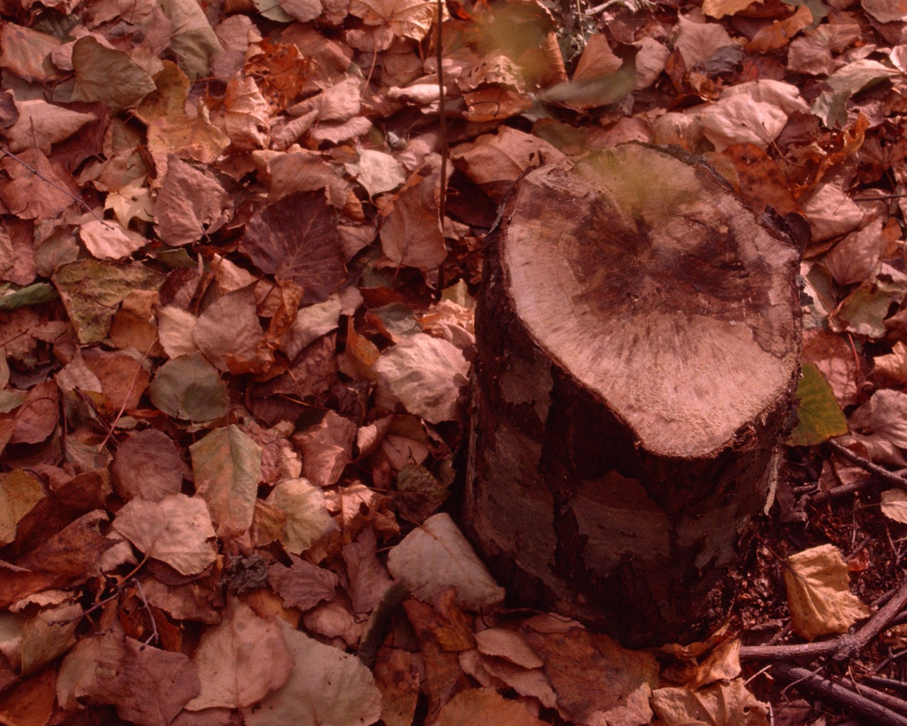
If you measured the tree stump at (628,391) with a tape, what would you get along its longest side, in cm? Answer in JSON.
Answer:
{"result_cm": 25.0}
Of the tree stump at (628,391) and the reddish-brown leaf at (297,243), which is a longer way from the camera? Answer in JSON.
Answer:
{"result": "reddish-brown leaf"}
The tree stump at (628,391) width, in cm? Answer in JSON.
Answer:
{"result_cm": 16.1}
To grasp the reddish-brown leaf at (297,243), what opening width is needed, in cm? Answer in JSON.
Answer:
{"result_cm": 7.0}
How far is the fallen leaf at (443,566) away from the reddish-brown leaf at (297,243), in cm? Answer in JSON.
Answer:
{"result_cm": 23.5}
